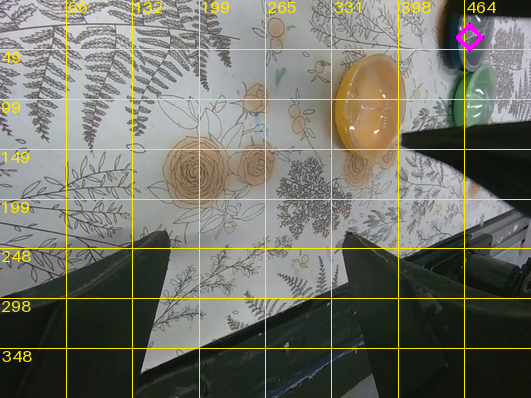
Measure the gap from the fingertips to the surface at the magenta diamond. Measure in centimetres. 31.1 cm
